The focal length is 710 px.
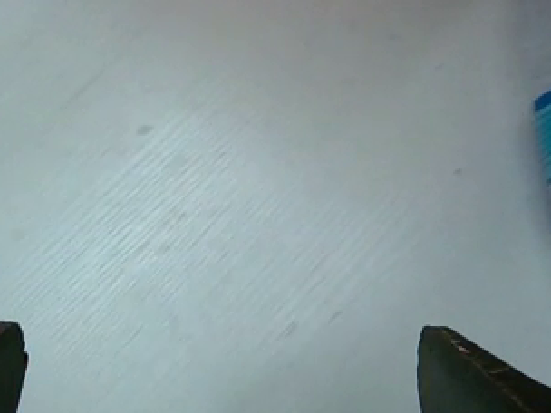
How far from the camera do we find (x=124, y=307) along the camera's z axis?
36.8 cm

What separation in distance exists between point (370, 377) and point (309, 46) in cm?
18.0

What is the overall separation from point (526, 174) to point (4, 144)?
28.1 centimetres

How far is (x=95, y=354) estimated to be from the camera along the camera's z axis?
14.31 inches

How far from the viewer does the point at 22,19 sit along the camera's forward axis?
405mm

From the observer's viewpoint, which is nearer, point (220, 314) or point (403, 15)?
point (220, 314)

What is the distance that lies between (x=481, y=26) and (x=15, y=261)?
28.1 cm

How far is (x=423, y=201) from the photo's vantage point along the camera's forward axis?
14.79 inches

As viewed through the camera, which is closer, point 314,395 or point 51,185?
point 314,395

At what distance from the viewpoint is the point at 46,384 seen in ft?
1.183

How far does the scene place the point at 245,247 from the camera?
1.225 ft

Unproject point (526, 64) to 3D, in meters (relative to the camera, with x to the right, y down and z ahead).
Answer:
(0.133, -0.075, 0.390)

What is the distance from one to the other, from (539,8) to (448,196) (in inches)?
3.93

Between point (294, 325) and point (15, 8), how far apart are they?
0.784 ft

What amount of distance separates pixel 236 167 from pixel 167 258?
6.1 cm

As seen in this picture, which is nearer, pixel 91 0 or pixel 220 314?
pixel 220 314

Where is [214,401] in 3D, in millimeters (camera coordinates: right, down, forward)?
(-31, 100, 357)

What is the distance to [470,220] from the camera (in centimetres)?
37.3

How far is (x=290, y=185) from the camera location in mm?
379

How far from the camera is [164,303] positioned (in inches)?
14.50

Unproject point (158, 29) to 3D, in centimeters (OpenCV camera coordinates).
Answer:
(-6.5, -9.8, 40.1)
